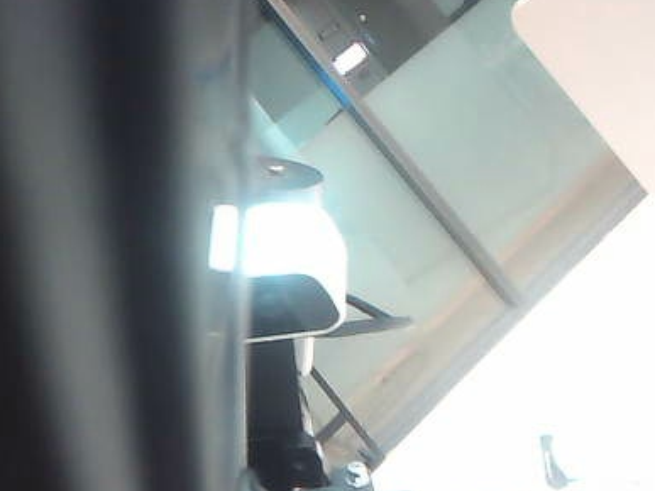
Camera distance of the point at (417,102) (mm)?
Approx. 3448 mm.
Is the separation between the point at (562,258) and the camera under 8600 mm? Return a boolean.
True
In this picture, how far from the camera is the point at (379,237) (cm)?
Approx. 338.9 cm.
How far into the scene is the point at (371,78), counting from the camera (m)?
Approx. 3.414 m.
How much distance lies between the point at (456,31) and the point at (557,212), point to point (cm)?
Approx. 94.1 cm.
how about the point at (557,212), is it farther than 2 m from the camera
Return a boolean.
True
